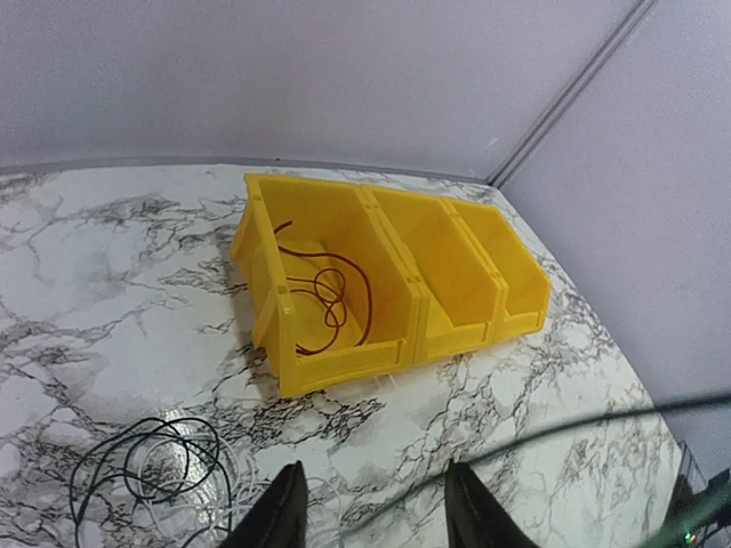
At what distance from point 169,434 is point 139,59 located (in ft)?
1.122

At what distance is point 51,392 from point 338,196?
0.975 feet

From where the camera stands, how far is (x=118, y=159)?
349mm

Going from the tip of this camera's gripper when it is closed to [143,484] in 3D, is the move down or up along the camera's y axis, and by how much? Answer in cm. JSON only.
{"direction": "down", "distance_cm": 7.6}

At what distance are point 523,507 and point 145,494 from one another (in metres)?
0.330

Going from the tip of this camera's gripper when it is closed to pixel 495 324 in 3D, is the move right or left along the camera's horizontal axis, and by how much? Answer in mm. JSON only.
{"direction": "right", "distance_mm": 129}

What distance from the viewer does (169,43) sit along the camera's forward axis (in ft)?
0.966

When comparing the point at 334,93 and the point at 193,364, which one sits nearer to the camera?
the point at 193,364

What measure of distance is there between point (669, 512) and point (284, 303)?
66.1cm

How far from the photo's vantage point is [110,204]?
307 millimetres

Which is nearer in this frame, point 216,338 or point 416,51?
point 216,338

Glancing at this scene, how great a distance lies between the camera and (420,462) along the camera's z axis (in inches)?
11.91

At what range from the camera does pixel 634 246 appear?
0.644m

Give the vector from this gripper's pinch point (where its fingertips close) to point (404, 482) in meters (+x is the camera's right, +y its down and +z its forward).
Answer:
(0.025, 0.110, 0.191)

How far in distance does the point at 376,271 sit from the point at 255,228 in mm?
112

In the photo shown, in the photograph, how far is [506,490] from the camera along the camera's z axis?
32.1 centimetres

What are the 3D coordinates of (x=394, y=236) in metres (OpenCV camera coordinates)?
(0.020, -0.040, 0.346)

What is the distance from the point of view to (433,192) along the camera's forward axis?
24.89 inches

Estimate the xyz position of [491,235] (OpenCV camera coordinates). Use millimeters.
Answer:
(166, -64, 519)

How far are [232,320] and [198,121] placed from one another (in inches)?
9.77

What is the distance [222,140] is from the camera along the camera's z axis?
431 mm

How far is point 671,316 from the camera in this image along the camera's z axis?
1.946 feet

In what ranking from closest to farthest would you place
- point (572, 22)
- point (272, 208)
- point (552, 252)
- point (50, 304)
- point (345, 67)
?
point (50, 304) → point (272, 208) → point (345, 67) → point (572, 22) → point (552, 252)

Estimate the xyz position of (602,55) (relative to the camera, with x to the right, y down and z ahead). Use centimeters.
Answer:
(47.6, -46.9, 60.6)

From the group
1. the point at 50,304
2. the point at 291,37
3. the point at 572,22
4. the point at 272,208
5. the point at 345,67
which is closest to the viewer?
the point at 50,304

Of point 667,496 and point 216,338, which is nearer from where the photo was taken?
point 216,338

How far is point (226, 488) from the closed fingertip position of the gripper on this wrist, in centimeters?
18.1
